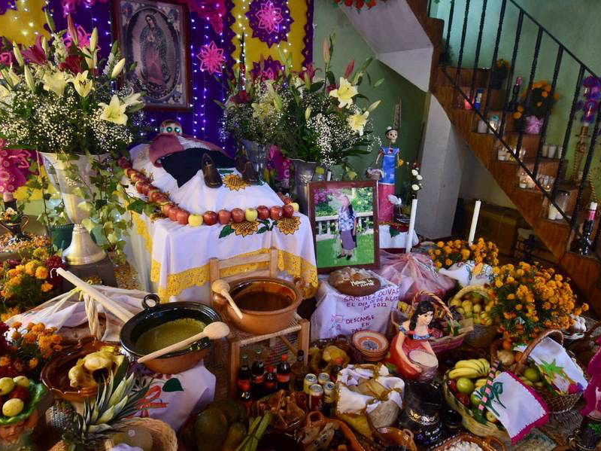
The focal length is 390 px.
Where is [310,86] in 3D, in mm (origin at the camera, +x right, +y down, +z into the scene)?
(59, -854, 2384)

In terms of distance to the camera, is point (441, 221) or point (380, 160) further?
point (441, 221)

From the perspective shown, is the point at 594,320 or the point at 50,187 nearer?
the point at 50,187

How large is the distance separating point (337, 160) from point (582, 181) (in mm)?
2044

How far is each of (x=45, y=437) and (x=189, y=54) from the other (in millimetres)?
2989

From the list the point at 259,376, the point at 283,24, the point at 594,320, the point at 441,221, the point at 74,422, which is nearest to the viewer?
the point at 74,422

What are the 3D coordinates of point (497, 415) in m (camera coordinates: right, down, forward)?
(0.78, 0.76, 1.55)

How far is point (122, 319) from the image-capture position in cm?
154

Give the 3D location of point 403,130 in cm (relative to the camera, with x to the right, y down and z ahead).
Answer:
(136, -125, 512)

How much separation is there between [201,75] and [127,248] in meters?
1.65

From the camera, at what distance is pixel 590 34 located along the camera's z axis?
12.4 feet

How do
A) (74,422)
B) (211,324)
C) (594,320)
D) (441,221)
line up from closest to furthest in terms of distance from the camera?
(74,422) → (211,324) → (594,320) → (441,221)

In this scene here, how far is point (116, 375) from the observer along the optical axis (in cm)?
108

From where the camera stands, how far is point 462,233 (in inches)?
185

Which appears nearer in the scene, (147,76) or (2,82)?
(2,82)

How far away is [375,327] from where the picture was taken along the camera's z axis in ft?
7.52

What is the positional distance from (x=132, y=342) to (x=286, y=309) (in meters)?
0.59

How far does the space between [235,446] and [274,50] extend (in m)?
3.43

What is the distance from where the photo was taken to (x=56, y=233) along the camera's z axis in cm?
254

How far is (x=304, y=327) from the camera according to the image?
1802 mm

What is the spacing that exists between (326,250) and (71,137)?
1495 mm

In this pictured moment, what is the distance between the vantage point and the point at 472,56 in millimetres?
4728

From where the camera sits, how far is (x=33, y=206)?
3.14 m
